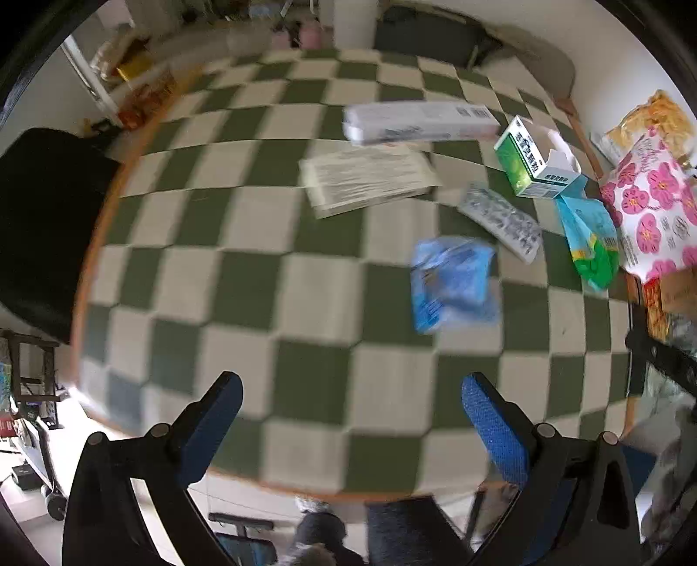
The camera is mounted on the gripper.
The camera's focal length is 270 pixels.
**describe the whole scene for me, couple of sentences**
A wrist camera looks down at a table with a green and cream checkered top, with two open gripper fingers at the bottom of the view. Several small items sit toward the upper right, including a long white box, a flat cream-colored box-like item, a green and white carton, a silvery strip and some blue packets. Around the table there's clutter, a dark chair on the left and a person's legs at the bottom.

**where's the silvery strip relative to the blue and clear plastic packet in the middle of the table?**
The silvery strip is next to the blue and clear packet, above it and to the right.

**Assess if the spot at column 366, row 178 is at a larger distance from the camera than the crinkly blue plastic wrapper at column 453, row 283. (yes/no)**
Yes.

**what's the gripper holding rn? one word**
Nothing

